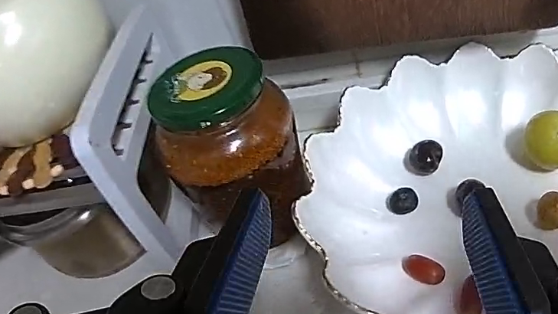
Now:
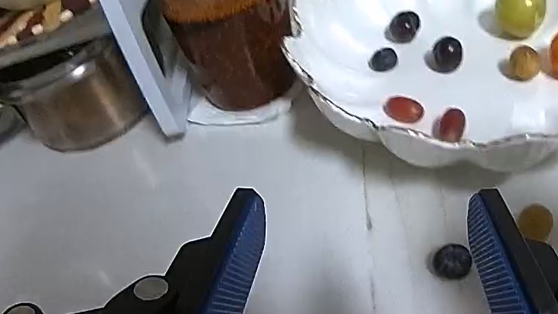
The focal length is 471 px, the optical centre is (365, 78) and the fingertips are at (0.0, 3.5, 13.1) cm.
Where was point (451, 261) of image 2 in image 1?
out of view
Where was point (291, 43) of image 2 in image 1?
[301, 204]
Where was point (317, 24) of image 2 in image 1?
[330, 168]
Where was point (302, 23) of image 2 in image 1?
[314, 173]
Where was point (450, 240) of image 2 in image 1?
out of view
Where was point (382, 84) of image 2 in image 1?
[401, 233]
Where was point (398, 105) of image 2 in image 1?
[418, 265]
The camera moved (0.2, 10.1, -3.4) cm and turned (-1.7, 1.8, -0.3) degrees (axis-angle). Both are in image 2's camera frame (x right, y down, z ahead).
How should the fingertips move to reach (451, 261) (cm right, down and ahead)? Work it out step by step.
Same point in image 1: out of view, so can't triangulate
Depth ≈ 24.6 cm
Right of the camera ≈ 4.8 cm
Down from the camera ≈ 10.2 cm
Offset = (right, down, depth) - fingertips = (4.8, 10.2, 24.6) - (0.0, 3.5, 13.1) = (4.8, 6.7, 11.5) cm
Would the fingertips close on that exact spot? no
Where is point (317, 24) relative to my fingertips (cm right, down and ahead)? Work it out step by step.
Same point in image 1: (330, 168)
Lens distortion: small
Corrected for the turn = (330, 168) rotated by (1.7, -1.8, 0.3) degrees = (315, 154)
Shift in y = 154 - 24 = 130 px
Pixels from centre = 154 - 78 = 76 px
Depth = (focal length · move down - pixels from centre · move ahead) / shift = (471 · 10.1 - 76 · (-3.4)) / 130 = (4757.1 - (-258.4)) / 130 = 5015.5 / 130 = 38.6 cm
Right of the camera = (x - centre x) · depth / focal length = (317 - 365) · 38.6 / 471 = -3.9 cm
Down from the camera = (y - centre y) · depth / focal length = (24 - 78) · 38.6 / 471 = -4.4 cm
Offset = (right, down, depth) - fingertips = (-3.9, -4.4, 38.6) - (0.0, 3.5, 13.1) = (-3.9, -7.9, 25.5) cm
Would the fingertips close on that exact spot? no
